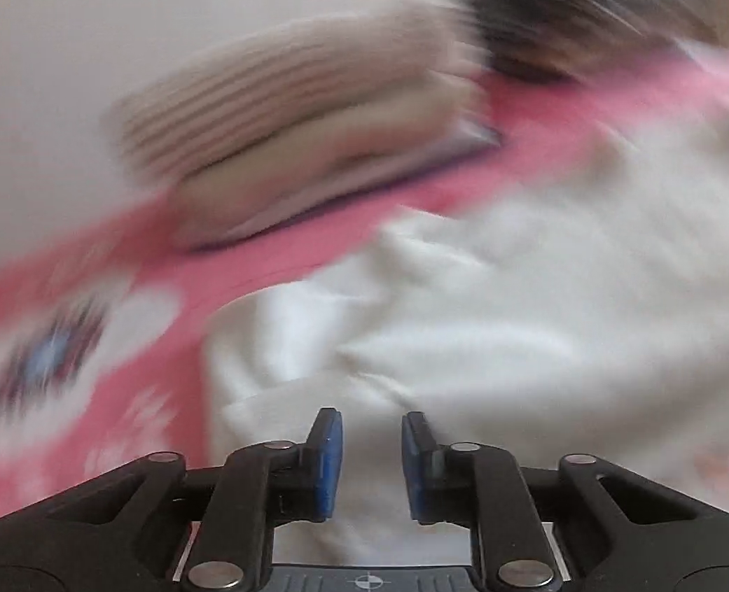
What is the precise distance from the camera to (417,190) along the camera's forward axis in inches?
15.62

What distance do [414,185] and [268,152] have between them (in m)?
0.117

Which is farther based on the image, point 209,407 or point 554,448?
point 209,407

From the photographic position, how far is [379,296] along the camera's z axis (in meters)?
0.272

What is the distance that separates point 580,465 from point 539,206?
254mm

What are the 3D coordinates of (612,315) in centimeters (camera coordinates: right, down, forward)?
(10.8, 0.9, 21.1)

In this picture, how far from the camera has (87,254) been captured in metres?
0.514

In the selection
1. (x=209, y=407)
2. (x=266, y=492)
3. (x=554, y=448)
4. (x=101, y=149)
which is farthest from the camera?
(x=101, y=149)

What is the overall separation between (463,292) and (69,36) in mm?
1278

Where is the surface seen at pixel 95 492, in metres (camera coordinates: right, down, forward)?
(-0.047, 0.034, 0.078)

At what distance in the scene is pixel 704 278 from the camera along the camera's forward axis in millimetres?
208

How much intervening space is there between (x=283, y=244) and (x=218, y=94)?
123mm

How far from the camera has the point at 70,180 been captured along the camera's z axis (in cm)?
120.9

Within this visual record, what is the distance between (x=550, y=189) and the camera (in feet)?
1.106

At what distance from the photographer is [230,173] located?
0.387 meters

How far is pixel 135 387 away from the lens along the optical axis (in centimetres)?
28.8

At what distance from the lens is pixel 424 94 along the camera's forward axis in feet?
1.262

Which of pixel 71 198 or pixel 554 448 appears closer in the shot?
pixel 554 448

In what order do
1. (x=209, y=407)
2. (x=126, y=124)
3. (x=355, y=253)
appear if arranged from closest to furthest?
1. (x=209, y=407)
2. (x=355, y=253)
3. (x=126, y=124)

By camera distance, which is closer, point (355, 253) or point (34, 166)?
point (355, 253)

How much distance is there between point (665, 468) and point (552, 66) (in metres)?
0.444

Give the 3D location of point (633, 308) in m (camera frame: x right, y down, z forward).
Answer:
(0.118, 0.006, 0.210)

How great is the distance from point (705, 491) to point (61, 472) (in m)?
0.299
